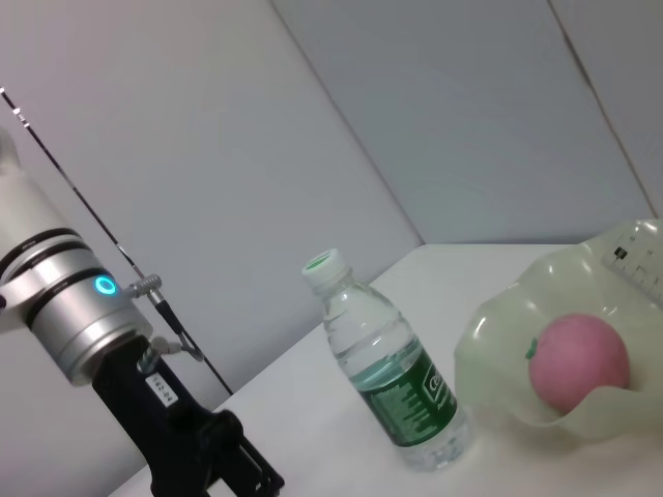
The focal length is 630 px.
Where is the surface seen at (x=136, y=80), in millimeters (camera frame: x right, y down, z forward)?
(-259, -218, 809)

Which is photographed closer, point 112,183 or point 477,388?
point 477,388

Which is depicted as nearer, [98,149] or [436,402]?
[436,402]

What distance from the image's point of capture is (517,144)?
0.658m

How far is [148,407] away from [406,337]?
7.13 inches

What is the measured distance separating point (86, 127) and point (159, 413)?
508 mm

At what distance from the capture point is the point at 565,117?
587 mm

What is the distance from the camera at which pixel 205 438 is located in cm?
40.4

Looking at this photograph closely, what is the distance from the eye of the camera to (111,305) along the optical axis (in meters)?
0.429

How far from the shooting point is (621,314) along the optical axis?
496 mm

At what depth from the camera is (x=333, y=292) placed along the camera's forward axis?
442 millimetres

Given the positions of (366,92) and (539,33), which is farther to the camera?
(366,92)

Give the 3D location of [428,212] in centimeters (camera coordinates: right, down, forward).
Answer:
(12.6, -5.3, 88.3)

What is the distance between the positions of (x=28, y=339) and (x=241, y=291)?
0.883 ft

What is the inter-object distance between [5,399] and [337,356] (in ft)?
1.685

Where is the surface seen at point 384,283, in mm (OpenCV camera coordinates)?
(66, 47, 896)

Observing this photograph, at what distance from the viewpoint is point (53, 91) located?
77.9 centimetres

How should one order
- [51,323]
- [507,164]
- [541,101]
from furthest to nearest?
[507,164], [541,101], [51,323]

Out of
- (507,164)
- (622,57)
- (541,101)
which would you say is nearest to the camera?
(622,57)

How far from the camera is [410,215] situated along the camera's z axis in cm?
93.0

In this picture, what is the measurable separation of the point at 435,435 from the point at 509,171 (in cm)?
34.6

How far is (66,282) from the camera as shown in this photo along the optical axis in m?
0.422

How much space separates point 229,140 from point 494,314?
47.7cm
